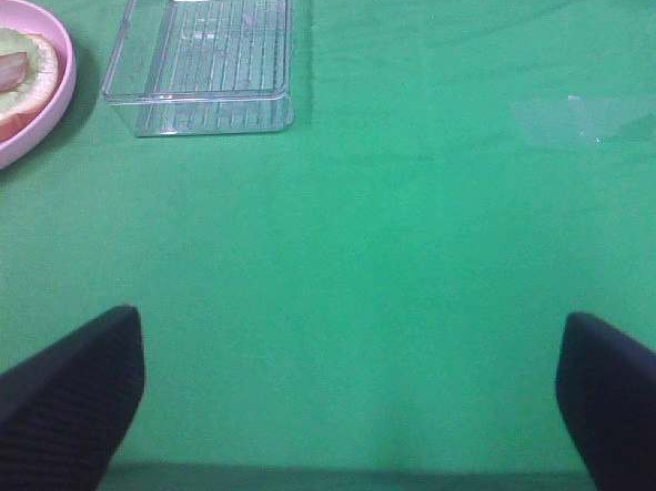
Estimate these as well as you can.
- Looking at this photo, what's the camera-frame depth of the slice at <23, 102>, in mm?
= 423
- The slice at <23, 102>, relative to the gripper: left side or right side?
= left
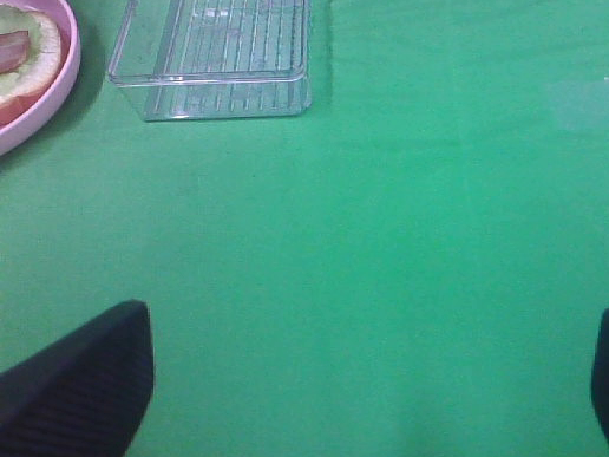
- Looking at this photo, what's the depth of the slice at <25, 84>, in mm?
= 423
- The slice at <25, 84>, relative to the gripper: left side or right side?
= left
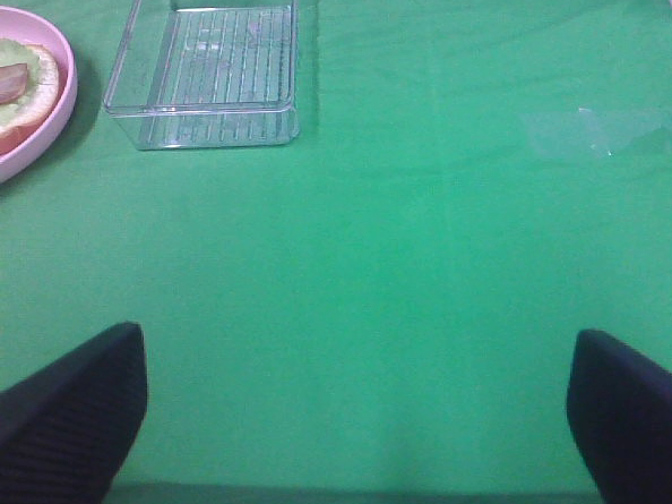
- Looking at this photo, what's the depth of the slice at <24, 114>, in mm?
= 423
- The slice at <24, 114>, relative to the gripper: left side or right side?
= left
